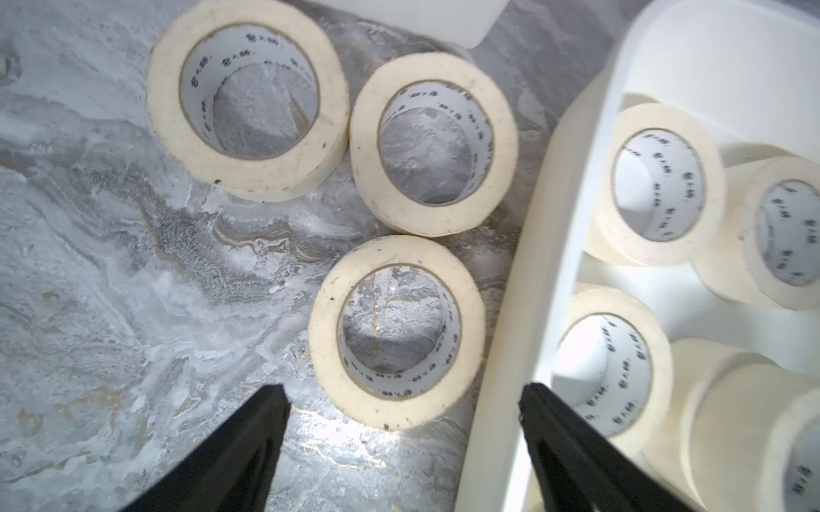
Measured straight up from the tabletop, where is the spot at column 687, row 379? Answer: around 3.4 centimeters
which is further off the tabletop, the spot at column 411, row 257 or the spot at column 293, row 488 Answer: the spot at column 411, row 257
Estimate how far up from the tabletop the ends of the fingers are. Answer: around 12.1 centimeters
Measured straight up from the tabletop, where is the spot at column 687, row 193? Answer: around 2.8 centimeters
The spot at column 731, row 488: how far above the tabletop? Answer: around 5.7 centimeters
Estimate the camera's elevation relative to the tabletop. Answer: around 21.7 centimeters
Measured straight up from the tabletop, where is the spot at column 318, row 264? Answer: around 0.0 centimeters
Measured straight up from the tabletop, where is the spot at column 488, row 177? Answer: around 3.6 centimeters
